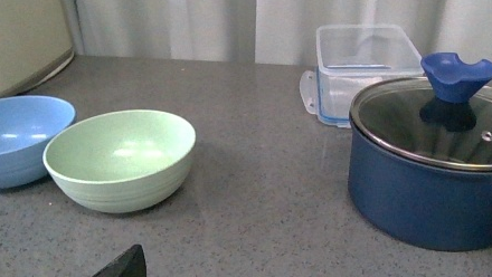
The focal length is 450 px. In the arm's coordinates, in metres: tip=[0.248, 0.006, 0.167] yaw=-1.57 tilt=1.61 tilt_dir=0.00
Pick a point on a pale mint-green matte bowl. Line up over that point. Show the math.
Pale mint-green matte bowl: at (119, 162)
Spot straight below the gripper: below the picture
Error right in the picture ~ -0.184 m
Error up in the picture ~ 0.331 m
Picture right, in the arm's axes = (cos(yaw), sin(yaw)) = (cos(-1.57), sin(-1.57)) = (0.001, -1.000)
Picture up, in the arm's axes = (-sin(yaw), cos(yaw)) = (1.000, 0.001)
Move = error right * picture right + error up * picture up = -0.184 * (0.001, -1.000) + 0.331 * (1.000, 0.001) = (0.331, 0.184) m
Goal = tip + move = (0.248, 0.006) + (0.331, 0.184) = (0.579, 0.190) m
Length of the move = sqrt(0.331**2 + 0.184**2) = 0.379 m
Lined up before the move (within 0.02 m)? 0.379 >= 0.02, so no
